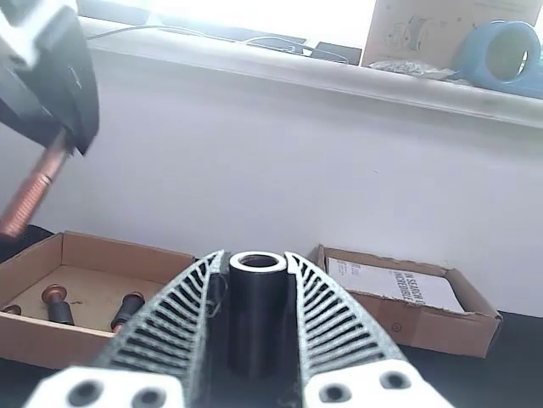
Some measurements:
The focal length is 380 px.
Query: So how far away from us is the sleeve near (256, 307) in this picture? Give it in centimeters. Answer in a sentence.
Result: The sleeve near (256, 307) is at a depth of 12.0 cm.
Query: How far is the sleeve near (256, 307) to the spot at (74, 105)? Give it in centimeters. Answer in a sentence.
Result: The Euclidean distance from the sleeve near (256, 307) to the spot at (74, 105) measures 13.9 cm.
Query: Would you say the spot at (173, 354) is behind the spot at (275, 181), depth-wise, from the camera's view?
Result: no
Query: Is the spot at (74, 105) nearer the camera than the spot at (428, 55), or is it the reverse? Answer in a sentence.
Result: Of the spot at (74, 105) and the spot at (428, 55), nearest the camera position is the spot at (74, 105).
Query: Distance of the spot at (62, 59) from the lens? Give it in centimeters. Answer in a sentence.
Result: Measured from the camera, the spot at (62, 59) is 17.4 cm away.
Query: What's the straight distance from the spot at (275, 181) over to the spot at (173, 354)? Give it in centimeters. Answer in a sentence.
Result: The 3D distance between the spot at (275, 181) and the spot at (173, 354) comes to 40.2 cm.
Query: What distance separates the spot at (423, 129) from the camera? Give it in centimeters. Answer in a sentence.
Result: Seen from the camera, the spot at (423, 129) lies at a depth of 45.0 cm.
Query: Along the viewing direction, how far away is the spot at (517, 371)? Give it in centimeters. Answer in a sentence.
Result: Looking through the camera, the spot at (517, 371) is about 39.6 cm away.
